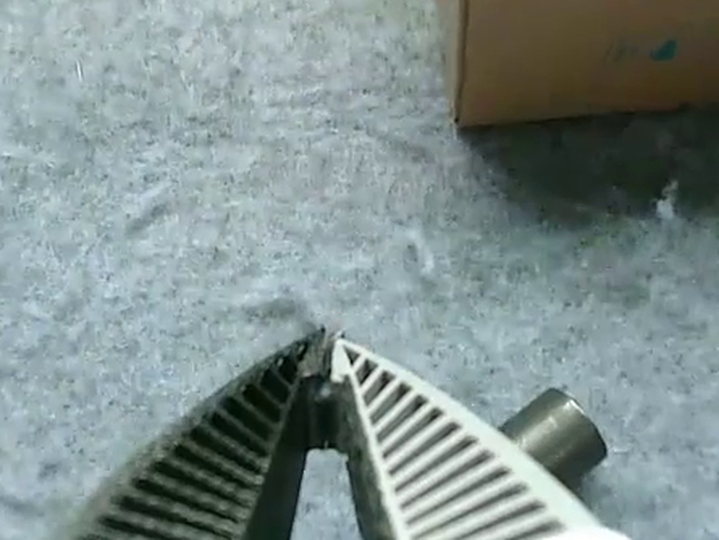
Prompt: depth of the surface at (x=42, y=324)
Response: Approximately 7 in

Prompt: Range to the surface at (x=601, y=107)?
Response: Approximately 7 in

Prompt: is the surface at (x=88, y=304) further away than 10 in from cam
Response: No

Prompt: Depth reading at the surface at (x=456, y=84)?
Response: Approximately 7 in

